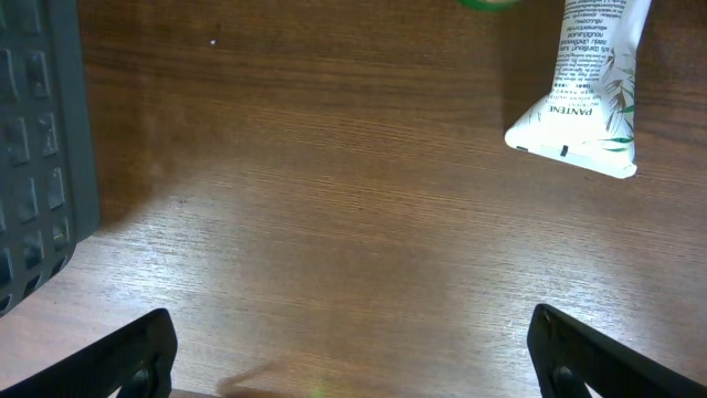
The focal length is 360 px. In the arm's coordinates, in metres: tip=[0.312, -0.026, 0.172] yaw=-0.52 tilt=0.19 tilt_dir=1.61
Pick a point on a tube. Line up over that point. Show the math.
Tube: at (576, 127)
Spot straight below the gripper: (377, 174)
Offset right in the image ~ 0.115 m
Offset up in the image ~ 0.041 m
Image right, in the arm's axes = (cos(yaw), sin(yaw)) = (cos(-0.52), sin(-0.52)) = (0.868, -0.497)
Image up, in the arm's axes = (-sin(yaw), cos(yaw)) = (0.497, 0.868)
Move = offset right * image right + offset up * image up = 0.115 * (0.868, -0.497) + 0.041 * (0.497, 0.868) = (0.120, -0.022) m
Target = tip + move = (0.312, -0.026) + (0.120, -0.022) = (0.432, -0.048) m
Length of the move = sqrt(0.120**2 + (-0.022)**2) = 0.122 m
Lined up before moving (within 0.02 m)? 0.122 >= 0.02, so no
